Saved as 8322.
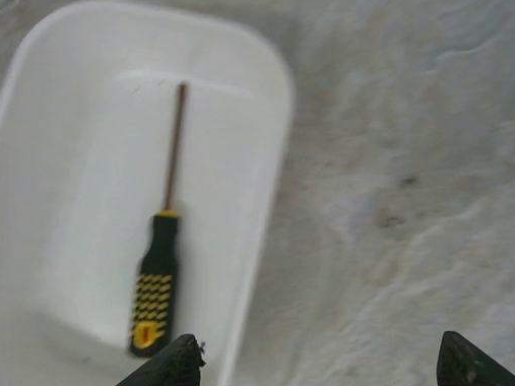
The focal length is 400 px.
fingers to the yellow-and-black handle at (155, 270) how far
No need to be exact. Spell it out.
eighteen centimetres

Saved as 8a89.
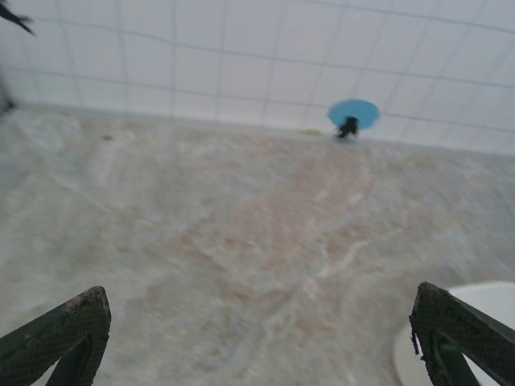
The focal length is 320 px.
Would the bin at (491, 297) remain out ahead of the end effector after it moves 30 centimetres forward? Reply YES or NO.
NO

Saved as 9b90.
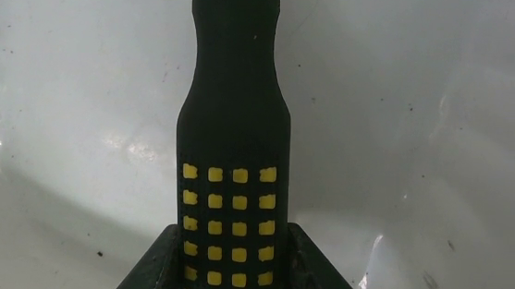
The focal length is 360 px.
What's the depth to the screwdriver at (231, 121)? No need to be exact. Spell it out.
seven centimetres

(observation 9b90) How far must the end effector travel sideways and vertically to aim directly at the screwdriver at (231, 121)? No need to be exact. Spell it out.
left by zero centimetres; up by four centimetres

